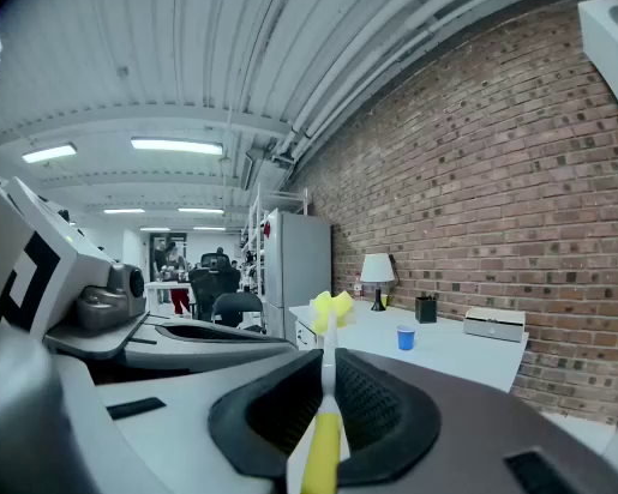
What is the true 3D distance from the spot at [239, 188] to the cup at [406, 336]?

4.16 m

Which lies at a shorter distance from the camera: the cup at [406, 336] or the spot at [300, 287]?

The cup at [406, 336]

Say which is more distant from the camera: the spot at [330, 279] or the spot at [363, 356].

The spot at [330, 279]

